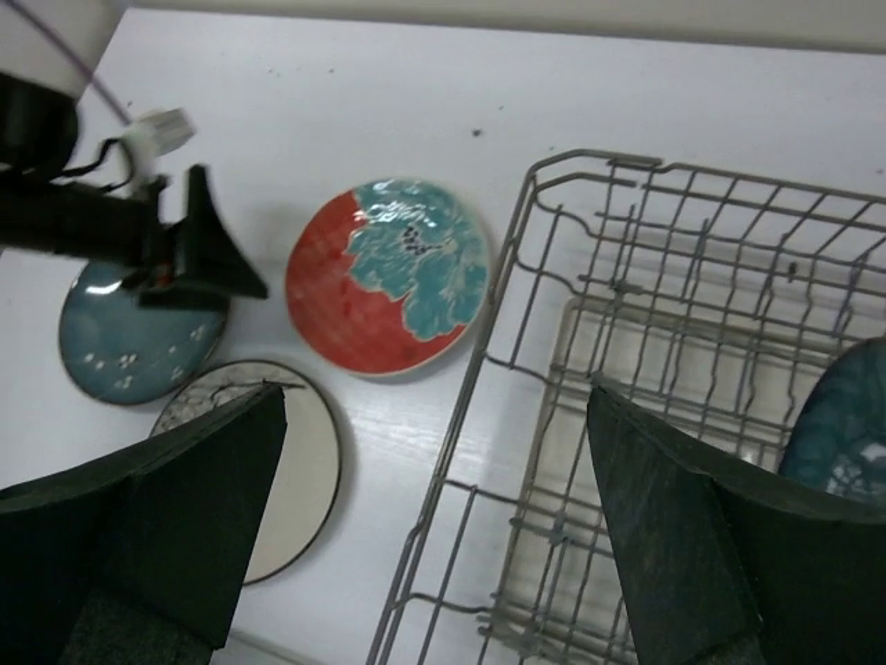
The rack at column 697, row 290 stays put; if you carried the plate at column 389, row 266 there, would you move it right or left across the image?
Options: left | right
right
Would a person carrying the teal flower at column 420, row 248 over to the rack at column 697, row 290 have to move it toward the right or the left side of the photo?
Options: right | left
right
